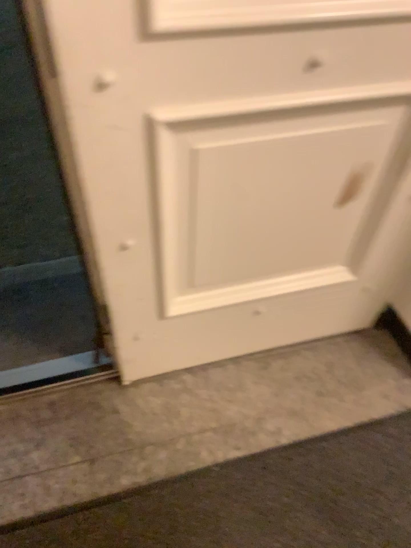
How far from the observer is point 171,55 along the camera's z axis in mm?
692

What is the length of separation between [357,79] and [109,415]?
1090mm

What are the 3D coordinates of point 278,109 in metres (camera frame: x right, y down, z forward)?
(0.14, -0.30, 0.84)

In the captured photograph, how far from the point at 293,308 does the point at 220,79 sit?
80 cm

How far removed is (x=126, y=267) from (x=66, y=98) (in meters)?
0.41

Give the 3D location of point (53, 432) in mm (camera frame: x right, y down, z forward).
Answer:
(-434, 472, 1290)

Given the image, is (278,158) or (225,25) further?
(278,158)

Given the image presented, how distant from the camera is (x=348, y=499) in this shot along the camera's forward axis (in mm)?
1201

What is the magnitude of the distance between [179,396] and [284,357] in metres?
0.37

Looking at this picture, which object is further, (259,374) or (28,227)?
(28,227)

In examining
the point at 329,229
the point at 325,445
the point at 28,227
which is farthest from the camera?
the point at 28,227

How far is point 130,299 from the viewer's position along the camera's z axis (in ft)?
3.64

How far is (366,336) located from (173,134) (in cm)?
108

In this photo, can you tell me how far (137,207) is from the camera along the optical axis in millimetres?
901

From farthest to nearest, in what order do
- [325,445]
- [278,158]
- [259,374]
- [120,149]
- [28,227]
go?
[28,227], [259,374], [325,445], [278,158], [120,149]

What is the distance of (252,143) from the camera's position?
2.87ft

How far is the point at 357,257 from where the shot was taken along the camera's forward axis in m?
1.26

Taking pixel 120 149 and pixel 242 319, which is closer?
pixel 120 149

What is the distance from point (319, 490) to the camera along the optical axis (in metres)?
1.21

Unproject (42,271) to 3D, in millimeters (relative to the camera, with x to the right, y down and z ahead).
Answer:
(-624, 14, 1730)

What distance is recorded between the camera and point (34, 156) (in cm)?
244

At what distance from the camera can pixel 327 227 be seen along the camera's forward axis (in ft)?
3.72

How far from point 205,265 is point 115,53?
56 cm
